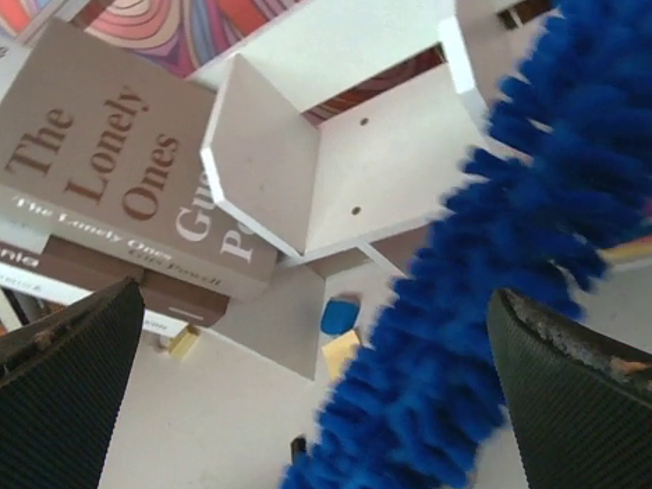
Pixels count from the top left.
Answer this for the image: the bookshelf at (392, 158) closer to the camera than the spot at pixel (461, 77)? No.
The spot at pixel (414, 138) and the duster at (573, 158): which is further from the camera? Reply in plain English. My answer is the spot at pixel (414, 138).
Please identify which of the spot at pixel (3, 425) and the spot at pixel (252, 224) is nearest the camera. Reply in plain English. The spot at pixel (3, 425) is nearer the lens.
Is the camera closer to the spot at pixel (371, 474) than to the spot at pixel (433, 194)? Yes.
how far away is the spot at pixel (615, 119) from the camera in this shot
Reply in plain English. It's 17.3 cm away.
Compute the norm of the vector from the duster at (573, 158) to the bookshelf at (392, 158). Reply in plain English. Around 26.0 cm.
